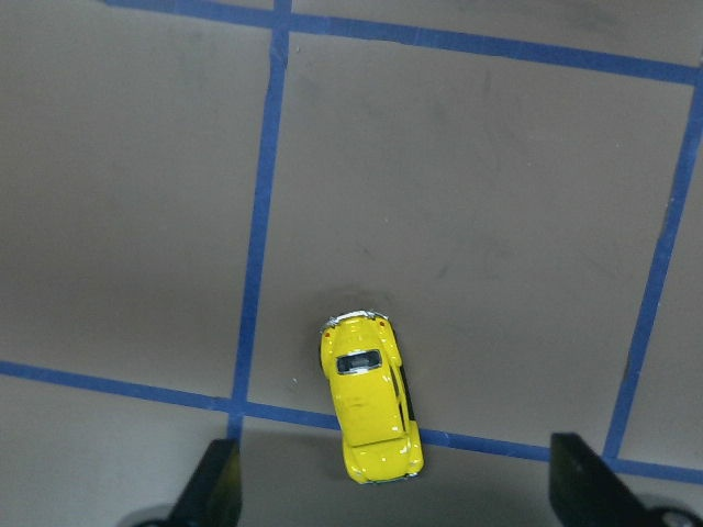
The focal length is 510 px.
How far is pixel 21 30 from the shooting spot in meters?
0.296

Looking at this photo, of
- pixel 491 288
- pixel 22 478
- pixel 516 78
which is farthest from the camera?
pixel 22 478

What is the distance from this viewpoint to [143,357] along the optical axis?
328 millimetres

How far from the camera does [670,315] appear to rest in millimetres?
305

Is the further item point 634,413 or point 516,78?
point 634,413

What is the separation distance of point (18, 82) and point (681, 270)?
0.411m

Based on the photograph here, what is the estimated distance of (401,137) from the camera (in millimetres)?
296

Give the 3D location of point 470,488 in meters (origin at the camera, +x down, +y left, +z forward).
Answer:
(0.149, -0.074, 0.332)

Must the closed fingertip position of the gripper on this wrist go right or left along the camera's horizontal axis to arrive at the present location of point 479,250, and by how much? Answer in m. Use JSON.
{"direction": "right", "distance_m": 0.062}

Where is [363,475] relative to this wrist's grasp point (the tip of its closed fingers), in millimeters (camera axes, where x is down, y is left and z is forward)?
(71, 8, 148)

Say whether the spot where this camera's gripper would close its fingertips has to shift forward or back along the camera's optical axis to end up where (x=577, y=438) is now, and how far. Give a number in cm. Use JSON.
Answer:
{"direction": "back", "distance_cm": 1.9}

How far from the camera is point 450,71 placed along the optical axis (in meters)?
0.288

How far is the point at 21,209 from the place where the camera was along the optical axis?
31.5cm

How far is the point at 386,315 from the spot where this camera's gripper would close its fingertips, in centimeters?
15.7

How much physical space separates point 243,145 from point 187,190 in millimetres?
44

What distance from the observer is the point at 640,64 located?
0.925 feet

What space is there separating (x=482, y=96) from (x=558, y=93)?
1.67 inches

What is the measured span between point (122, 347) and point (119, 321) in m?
0.018

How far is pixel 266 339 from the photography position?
1.056 feet

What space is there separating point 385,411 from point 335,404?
29 millimetres

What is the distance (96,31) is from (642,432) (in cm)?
41.1

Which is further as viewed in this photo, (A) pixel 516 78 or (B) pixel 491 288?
(B) pixel 491 288

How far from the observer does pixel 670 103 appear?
0.285 meters

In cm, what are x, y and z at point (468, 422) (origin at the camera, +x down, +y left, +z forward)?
(10.4, -7.1, 32.5)

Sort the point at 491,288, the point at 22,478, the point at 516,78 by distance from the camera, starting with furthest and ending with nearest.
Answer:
the point at 22,478, the point at 491,288, the point at 516,78

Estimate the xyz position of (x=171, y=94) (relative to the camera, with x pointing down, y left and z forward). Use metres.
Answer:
(-0.097, 0.110, 0.298)
